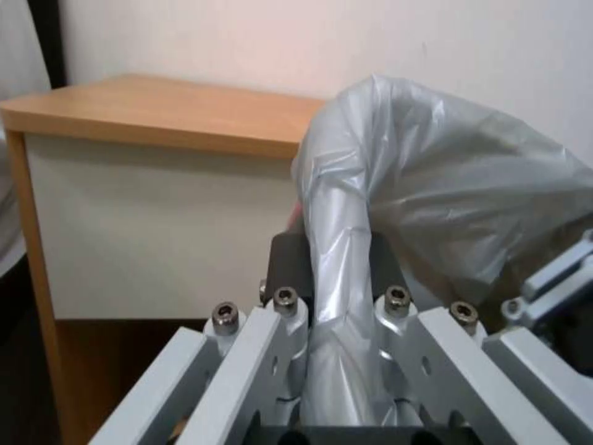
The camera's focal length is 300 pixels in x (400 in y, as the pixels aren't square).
distance camera to point (29, 129): 23.3 cm.
nearer of point (3, 245) and point (261, 349): Point (261, 349).
nearer item, point (283, 167) vs point (473, 165): Point (473, 165).
line length point (63, 42) to point (261, 349): 63.0 cm.
depth of point (63, 42): 50.6 cm.
measured depth of point (91, 390): 39.2 cm.
point (91, 390) to point (29, 129) dist: 27.9 cm.
